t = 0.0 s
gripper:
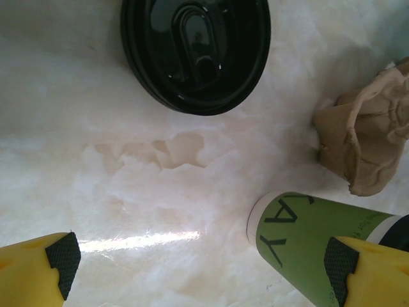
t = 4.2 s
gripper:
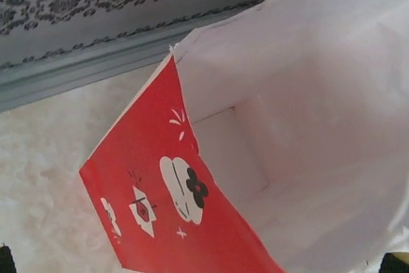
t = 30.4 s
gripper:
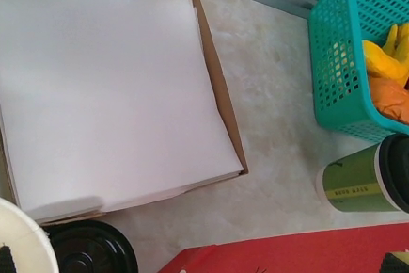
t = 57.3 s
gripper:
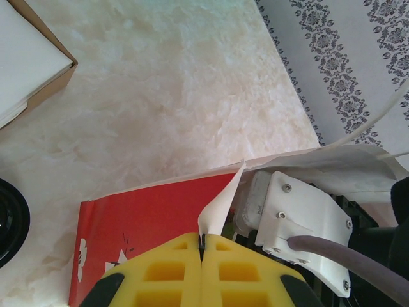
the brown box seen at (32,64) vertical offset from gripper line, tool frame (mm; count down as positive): -46
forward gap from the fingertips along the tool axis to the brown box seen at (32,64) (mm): 181
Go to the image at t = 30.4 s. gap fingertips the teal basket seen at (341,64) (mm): 437
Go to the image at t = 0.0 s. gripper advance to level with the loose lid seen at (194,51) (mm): 93
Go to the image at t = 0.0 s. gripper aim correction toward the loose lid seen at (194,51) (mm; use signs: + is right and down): (-5, -62)
